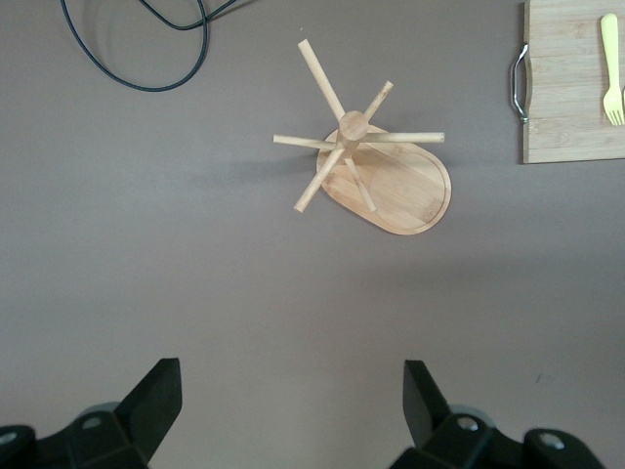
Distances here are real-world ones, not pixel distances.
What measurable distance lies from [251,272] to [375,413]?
0.325 m

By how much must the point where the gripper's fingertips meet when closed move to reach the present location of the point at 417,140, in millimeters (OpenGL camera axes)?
(105, 154, -187)

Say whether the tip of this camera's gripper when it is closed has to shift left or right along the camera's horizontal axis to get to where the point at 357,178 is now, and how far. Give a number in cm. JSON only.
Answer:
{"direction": "right", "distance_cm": 7.1}

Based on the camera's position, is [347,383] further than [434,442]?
Yes

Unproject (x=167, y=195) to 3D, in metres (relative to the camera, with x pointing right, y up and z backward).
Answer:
(-0.240, 0.069, -0.613)

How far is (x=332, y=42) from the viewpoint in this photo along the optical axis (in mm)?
577

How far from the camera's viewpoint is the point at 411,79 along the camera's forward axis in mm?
581

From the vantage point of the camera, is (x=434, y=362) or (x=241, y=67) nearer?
(x=241, y=67)

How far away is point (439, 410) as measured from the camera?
116mm

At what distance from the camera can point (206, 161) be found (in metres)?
0.604

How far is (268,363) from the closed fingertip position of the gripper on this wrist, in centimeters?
50.8

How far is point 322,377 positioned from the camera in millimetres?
644

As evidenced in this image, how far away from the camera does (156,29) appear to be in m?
0.582

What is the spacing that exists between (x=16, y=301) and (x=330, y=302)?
1.758 ft

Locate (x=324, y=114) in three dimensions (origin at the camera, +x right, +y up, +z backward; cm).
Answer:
(1.4, 19.3, -59.1)

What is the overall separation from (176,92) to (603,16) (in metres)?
0.644

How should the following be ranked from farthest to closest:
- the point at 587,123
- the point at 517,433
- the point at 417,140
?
1. the point at 517,433
2. the point at 587,123
3. the point at 417,140

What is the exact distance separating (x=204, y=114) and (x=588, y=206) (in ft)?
2.053

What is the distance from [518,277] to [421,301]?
16.1 cm

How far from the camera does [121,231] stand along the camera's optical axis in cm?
62.1

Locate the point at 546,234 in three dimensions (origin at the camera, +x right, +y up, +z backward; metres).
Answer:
(0.371, 0.007, -0.603)

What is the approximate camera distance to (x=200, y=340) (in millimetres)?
641

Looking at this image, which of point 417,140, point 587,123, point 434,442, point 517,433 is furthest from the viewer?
point 517,433

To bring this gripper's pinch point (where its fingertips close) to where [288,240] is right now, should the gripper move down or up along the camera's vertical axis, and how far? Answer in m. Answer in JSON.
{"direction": "up", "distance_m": 0.059}

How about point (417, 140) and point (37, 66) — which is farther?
point (37, 66)

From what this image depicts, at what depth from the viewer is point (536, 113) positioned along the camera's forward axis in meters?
0.566
